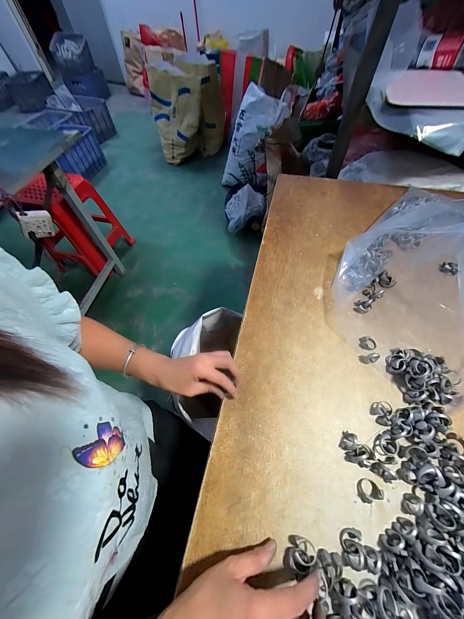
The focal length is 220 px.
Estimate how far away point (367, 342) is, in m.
0.367
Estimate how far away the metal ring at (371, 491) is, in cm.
27.3
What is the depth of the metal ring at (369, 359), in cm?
35.4
